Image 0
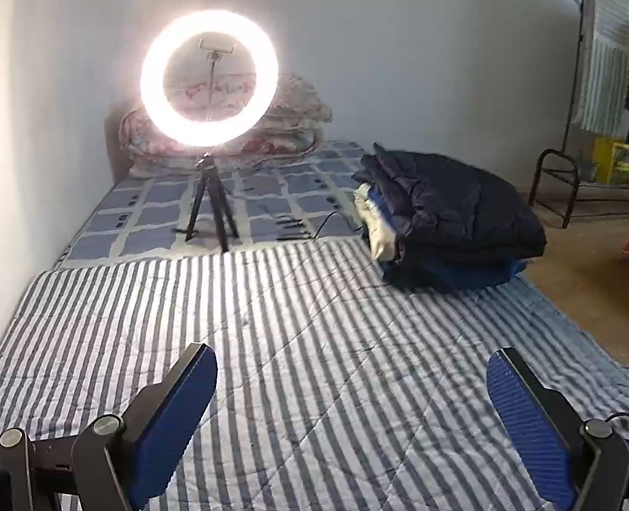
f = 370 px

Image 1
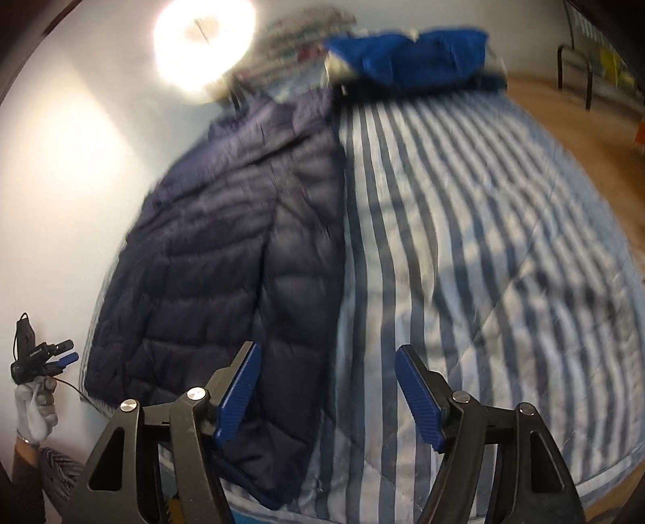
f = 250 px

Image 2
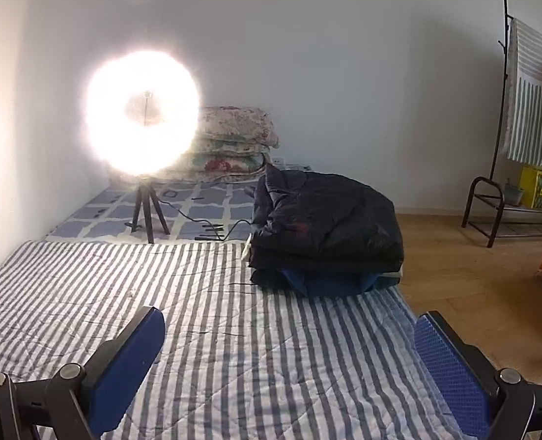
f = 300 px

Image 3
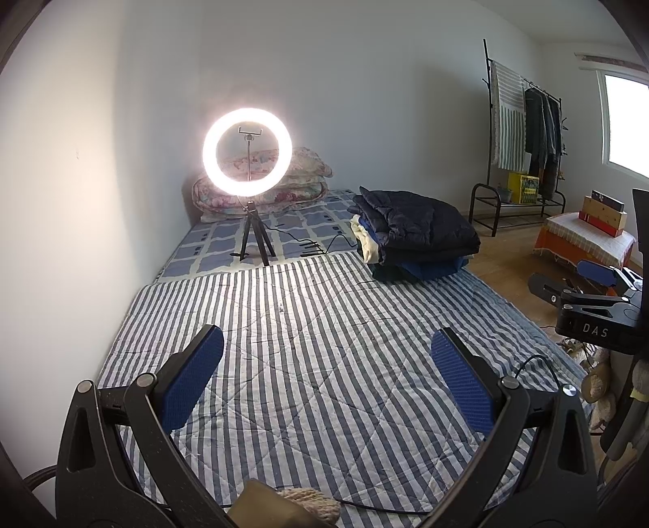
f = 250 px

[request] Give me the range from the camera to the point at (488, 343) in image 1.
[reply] 12.7 cm
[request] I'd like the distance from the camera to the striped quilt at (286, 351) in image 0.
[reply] 52.1 cm
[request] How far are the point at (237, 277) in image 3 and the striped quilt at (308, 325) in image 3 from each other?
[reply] 30.4 cm
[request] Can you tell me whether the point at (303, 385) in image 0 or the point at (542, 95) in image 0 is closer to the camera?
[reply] the point at (303, 385) in image 0
